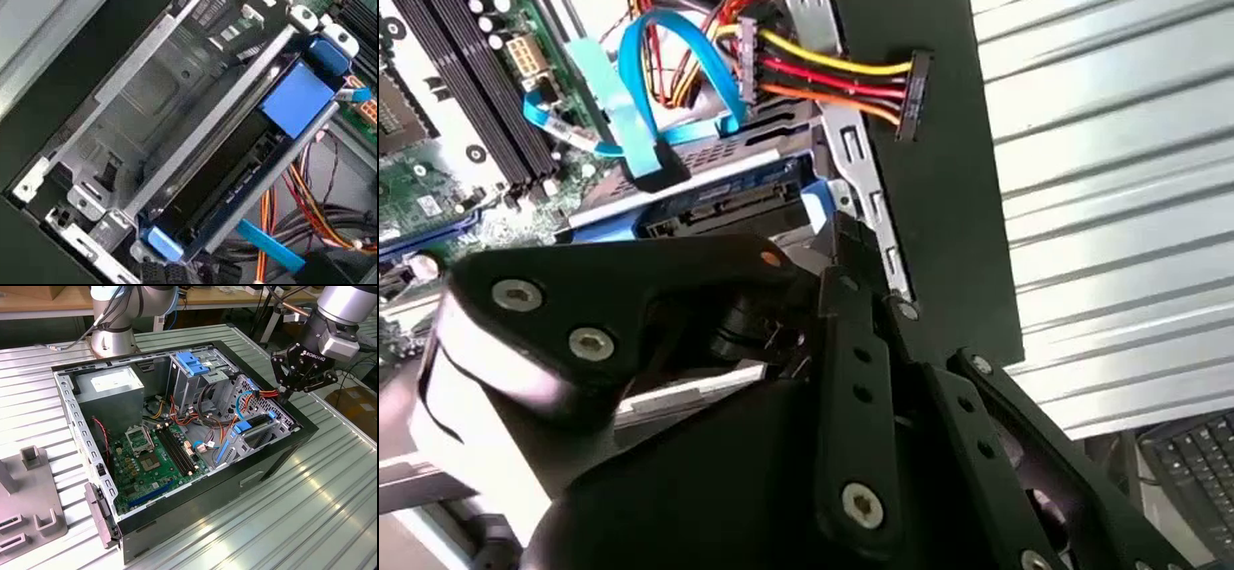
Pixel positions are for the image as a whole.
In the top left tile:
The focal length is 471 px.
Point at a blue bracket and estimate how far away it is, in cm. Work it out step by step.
Pixel: (164, 241)
Endpoints: (146, 231), (181, 260)
Apparent size = sqrt((181 - 146)^2 + (260 - 231)^2) = 45 px
Physical size ≈ 1.8 cm
Depth = focal length * physical size / apparent size = 471 * 1.8 / 45 = 18.8 cm
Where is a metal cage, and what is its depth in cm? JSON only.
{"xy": [146, 89], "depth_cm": 35.3}
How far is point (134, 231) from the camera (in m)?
0.200
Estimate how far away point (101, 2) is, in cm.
18.5
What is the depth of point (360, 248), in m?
0.300
